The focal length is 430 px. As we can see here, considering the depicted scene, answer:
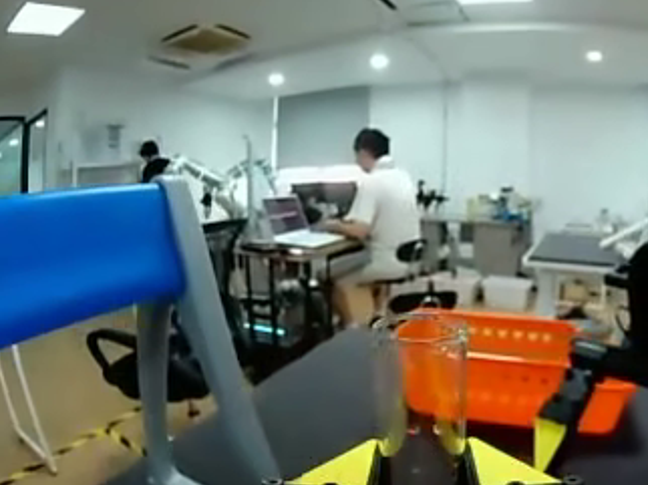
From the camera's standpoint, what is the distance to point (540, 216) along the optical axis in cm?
457.6

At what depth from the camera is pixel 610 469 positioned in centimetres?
29.9

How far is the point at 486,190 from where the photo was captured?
190.40 inches

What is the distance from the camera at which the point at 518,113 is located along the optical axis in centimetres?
458.6

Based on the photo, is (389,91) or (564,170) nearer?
(564,170)

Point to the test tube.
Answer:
(425, 447)

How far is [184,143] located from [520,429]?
17.586ft

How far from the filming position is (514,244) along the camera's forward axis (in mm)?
3593

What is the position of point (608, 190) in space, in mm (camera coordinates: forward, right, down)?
(4184, 3271, -696)

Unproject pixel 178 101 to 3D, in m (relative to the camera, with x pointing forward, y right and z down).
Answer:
(5.024, -1.909, -1.778)

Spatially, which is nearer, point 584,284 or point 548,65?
point 584,284

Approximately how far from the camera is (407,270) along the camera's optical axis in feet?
8.219

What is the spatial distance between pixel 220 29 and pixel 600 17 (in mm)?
3401

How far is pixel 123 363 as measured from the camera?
4.257ft

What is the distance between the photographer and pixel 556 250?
5.956ft

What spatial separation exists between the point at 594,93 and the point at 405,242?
3649 mm

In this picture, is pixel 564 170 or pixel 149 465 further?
pixel 564 170

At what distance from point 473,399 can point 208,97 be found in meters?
5.711
